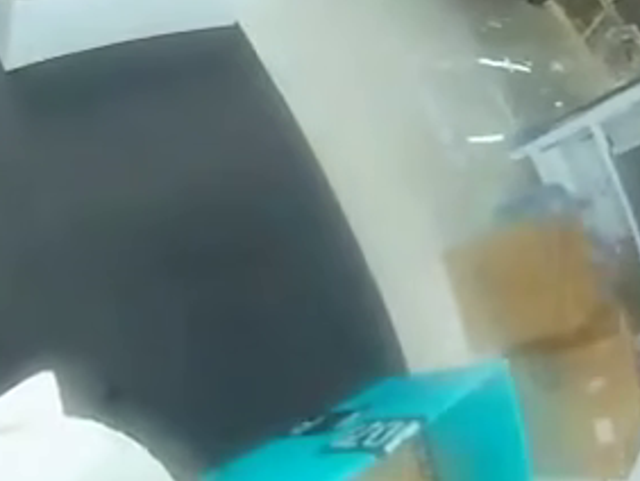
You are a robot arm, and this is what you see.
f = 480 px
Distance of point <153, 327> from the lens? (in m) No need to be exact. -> 0.38
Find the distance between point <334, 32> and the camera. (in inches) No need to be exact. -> 82
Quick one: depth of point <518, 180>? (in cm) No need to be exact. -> 255
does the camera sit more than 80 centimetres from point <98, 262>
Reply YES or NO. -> NO
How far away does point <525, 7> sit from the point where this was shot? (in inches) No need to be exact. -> 164
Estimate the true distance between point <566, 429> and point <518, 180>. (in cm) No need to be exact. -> 137
